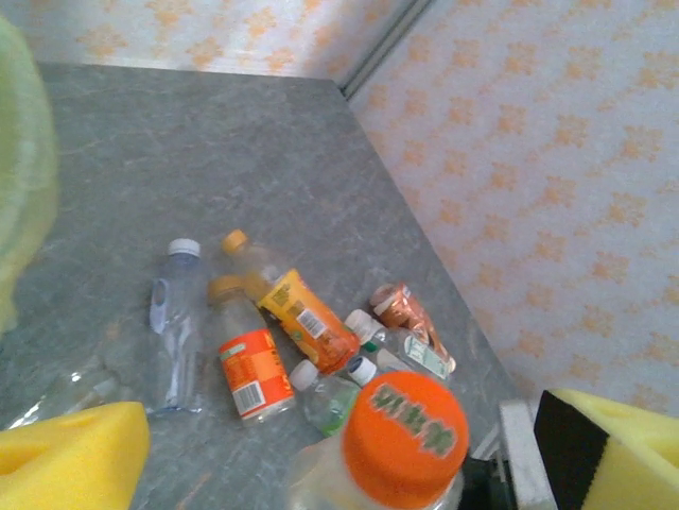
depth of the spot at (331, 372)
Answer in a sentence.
The spot at (331, 372) lies at roughly 0.493 m from the camera.
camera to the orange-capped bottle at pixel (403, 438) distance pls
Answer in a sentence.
From the lens, the orange-capped bottle at pixel (403, 438) is about 0.105 m away.
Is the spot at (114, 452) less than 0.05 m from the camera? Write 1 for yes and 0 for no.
0
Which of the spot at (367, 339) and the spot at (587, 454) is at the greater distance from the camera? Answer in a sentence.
Of the spot at (367, 339) and the spot at (587, 454), the one sitting further away is the spot at (367, 339).
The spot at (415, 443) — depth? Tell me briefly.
The scene depth at the spot at (415, 443) is 0.104 m.
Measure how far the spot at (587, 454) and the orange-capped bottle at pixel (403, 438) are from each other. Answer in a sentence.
A string stretched from the spot at (587, 454) to the orange-capped bottle at pixel (403, 438) would measure 0.042 m.
